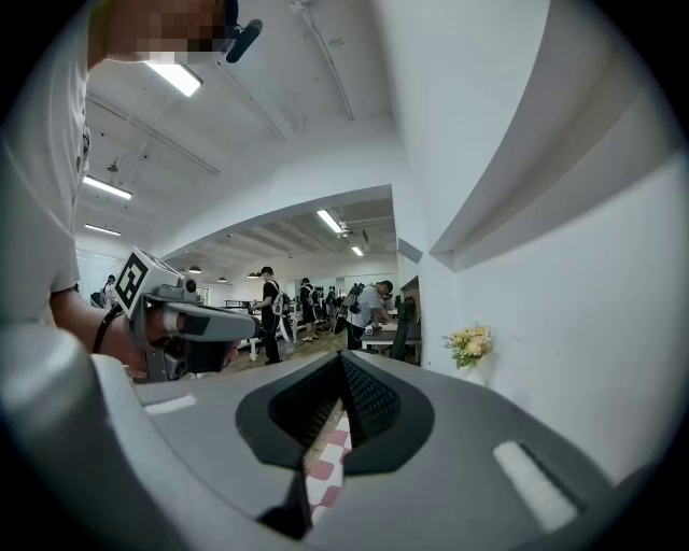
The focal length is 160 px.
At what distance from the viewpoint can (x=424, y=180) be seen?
83.2cm

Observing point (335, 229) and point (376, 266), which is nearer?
point (335, 229)

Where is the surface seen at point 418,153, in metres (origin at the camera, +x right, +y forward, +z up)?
(0.458, 0.829, 0.752)

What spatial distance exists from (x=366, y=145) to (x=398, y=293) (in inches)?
159.79

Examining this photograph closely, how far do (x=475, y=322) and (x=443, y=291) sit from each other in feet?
1.08

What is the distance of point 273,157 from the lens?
1776 millimetres

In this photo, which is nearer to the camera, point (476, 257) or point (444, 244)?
point (476, 257)

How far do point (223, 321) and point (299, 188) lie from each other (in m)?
1.74

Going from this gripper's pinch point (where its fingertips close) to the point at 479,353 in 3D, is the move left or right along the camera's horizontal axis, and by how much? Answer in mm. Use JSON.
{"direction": "right", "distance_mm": 484}

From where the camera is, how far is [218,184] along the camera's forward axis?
2.14 meters

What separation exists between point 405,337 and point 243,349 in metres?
3.70

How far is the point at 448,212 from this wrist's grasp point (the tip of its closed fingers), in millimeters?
693

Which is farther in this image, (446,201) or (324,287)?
(324,287)

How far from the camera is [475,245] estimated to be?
65.3cm

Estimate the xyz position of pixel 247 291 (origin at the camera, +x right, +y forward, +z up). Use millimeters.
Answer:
(-3284, 4988, -582)

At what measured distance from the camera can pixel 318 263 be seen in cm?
498.2

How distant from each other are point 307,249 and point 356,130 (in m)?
3.87

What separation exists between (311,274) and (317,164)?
3.70 meters

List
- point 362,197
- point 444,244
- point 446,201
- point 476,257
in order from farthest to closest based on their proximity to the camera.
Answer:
point 362,197 > point 444,244 > point 476,257 > point 446,201

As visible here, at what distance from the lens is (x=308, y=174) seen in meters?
1.56

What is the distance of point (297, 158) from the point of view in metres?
1.64

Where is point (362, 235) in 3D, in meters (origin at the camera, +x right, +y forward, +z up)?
(0.471, 4.298, 1.044)

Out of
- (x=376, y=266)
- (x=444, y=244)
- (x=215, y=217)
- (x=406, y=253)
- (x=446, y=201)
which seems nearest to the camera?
(x=446, y=201)

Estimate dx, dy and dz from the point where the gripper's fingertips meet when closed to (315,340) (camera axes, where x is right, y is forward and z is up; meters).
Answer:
(-0.759, 4.013, -1.727)

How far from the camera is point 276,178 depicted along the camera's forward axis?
170.1cm

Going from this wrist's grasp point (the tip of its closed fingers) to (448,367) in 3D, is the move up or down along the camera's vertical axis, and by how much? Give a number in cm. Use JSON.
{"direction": "down", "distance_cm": 56.6}

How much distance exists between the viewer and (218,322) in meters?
0.14
